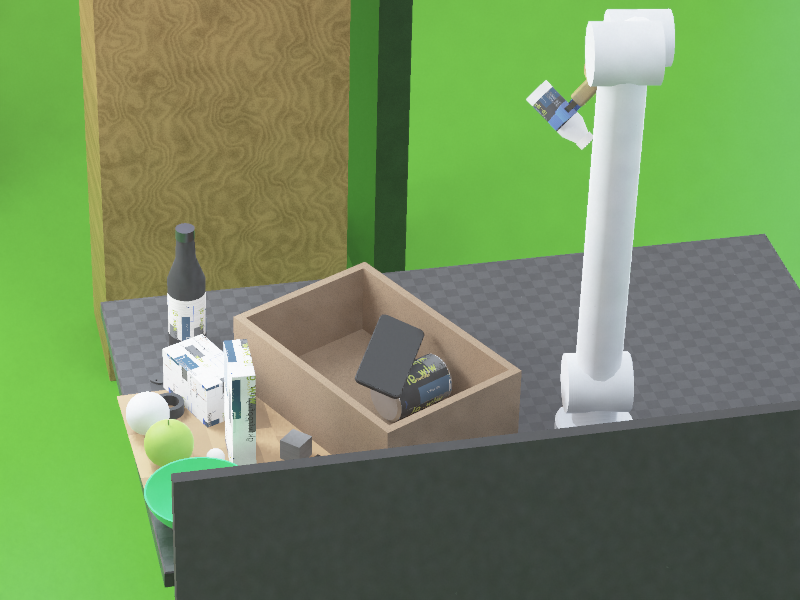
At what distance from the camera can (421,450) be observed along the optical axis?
3579 mm

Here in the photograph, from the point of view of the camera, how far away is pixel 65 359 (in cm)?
565.5

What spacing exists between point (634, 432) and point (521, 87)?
311.7 centimetres

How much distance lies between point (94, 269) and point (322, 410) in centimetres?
171.1

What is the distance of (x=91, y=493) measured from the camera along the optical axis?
5.28 metres

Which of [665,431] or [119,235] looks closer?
[665,431]

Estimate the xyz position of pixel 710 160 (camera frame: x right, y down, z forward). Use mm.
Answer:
(736, -331, 6397)

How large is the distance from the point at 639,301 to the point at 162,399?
2.791 feet

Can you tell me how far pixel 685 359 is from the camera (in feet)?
14.18

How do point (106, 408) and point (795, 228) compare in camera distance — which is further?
point (795, 228)

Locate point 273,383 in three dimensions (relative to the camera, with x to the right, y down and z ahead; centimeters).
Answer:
(-19.5, 12.8, 415.2)

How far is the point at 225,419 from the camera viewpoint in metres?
4.08

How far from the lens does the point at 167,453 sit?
400.8cm

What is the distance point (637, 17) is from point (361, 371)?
688 millimetres

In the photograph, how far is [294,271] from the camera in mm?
5538

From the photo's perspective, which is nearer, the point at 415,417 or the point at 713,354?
the point at 415,417

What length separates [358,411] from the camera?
3.98m

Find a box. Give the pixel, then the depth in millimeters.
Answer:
(239,402), 3955 millimeters

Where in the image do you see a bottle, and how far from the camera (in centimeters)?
[549,109], 436.7 centimeters
